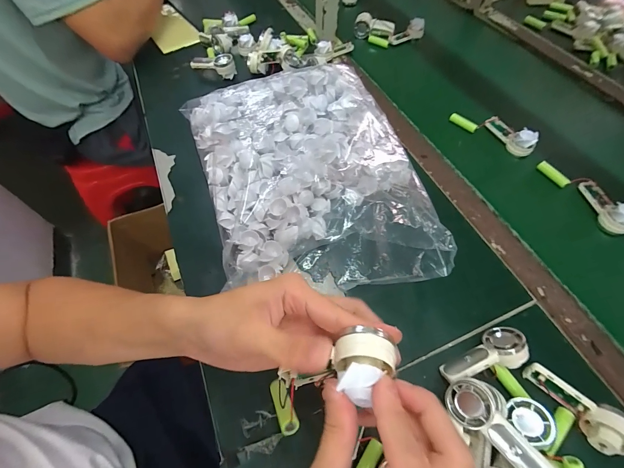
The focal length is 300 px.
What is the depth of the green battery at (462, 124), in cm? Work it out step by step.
Edge pixels: (450, 115), (476, 129)
Real size ≈ 5.4 cm
Size in the image = sqrt((476 - 450)^2 + (129 - 115)^2) = 30 px
Depth = focal length * real size / size in the image = 300 * 5.4 / 30 = 54.0 cm
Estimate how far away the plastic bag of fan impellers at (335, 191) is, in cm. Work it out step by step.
Edge pixels: (292, 71), (346, 291)
Real size ≈ 32.8 cm
Size in the image = sqrt((346 - 292)^2 + (291 - 71)^2) = 227 px
Depth = focal length * real size / size in the image = 300 * 32.8 / 227 = 43.3 cm
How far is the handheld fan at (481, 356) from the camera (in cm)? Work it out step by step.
Edge pixels: (439, 367), (529, 347)
Real size ≈ 9.7 cm
Size in the image = sqrt((529 - 439)^2 + (367 - 347)^2) = 92 px
Depth = focal length * real size / size in the image = 300 * 9.7 / 92 = 31.6 cm
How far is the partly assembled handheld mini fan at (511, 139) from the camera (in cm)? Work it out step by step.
Edge pixels: (482, 125), (536, 145)
Real size ≈ 9.8 cm
Size in the image = sqrt((536 - 482)^2 + (145 - 125)^2) = 58 px
Depth = focal length * real size / size in the image = 300 * 9.8 / 58 = 50.7 cm
